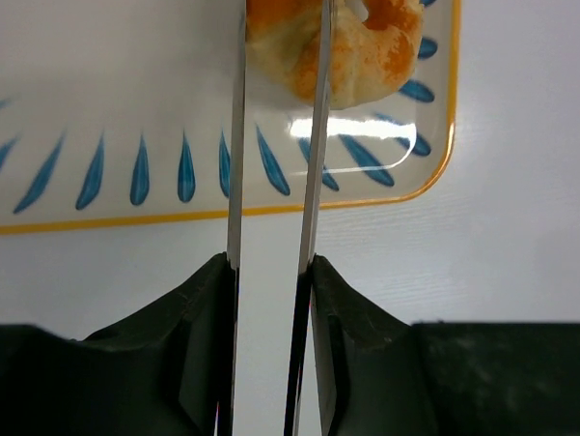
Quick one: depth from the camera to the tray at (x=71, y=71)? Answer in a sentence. It's roughly 228 mm from the lens.
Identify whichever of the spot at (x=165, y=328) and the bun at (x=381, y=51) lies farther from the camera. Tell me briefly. Farther: the bun at (x=381, y=51)
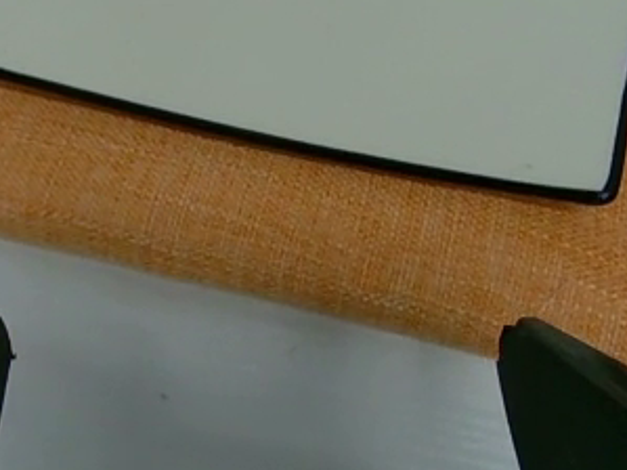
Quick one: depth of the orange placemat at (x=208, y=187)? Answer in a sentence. It's roughly 232 mm from the lens.
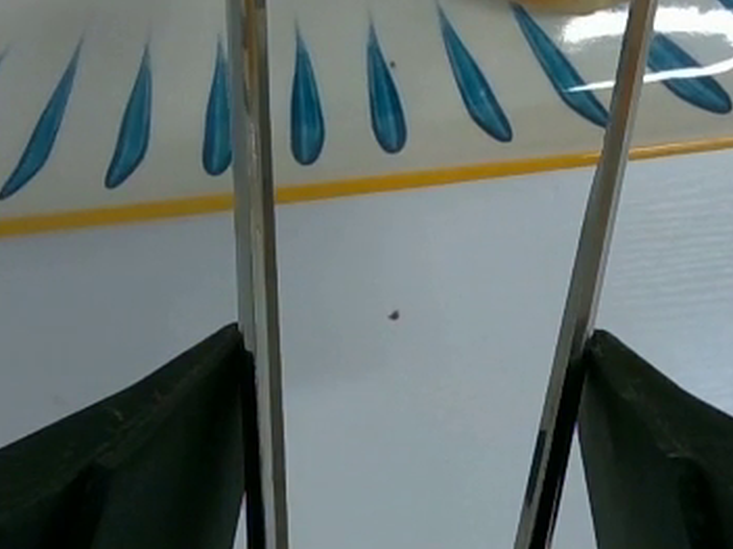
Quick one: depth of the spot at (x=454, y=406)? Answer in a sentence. It's roughly 310 mm from the lens.
